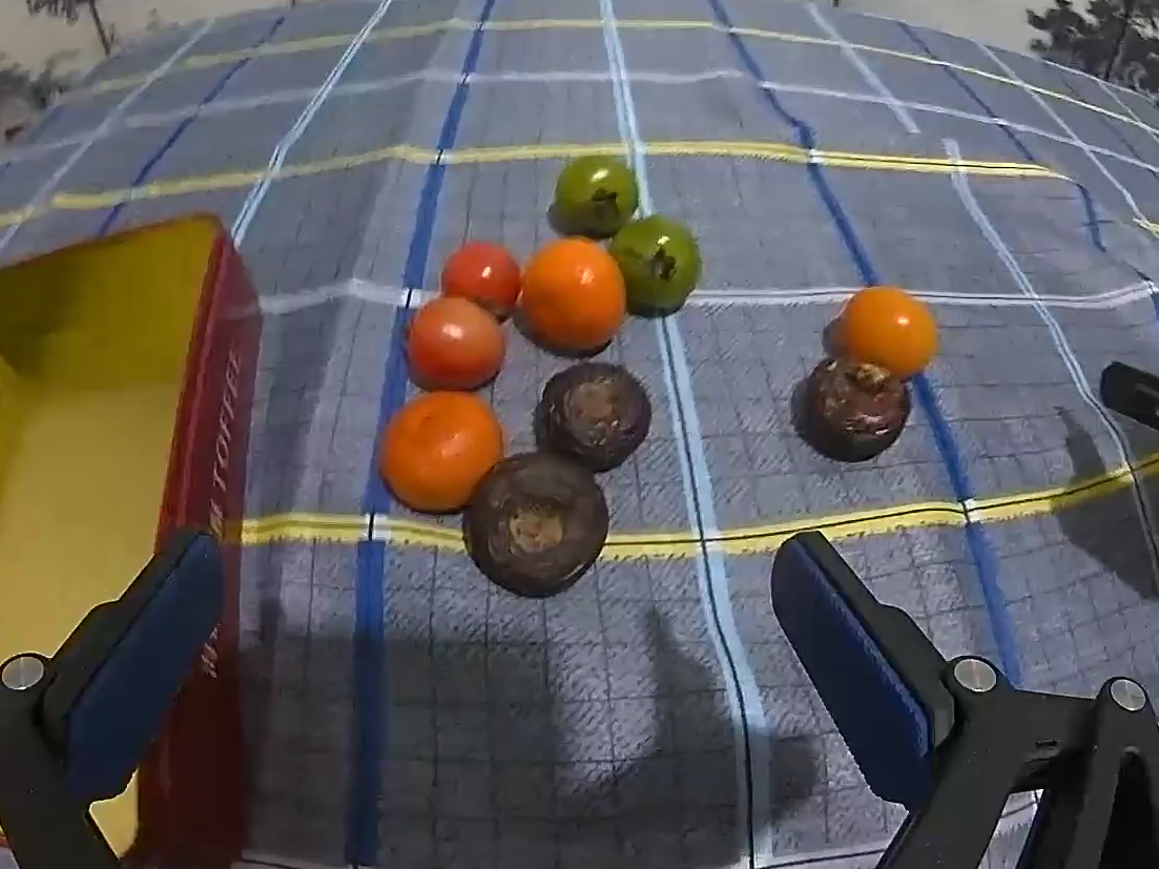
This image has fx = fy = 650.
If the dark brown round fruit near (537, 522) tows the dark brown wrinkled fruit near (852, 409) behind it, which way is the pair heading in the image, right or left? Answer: left
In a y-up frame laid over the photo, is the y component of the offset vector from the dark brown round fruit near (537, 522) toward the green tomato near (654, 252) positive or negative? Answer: positive
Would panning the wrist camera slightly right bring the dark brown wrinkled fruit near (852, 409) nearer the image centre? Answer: yes
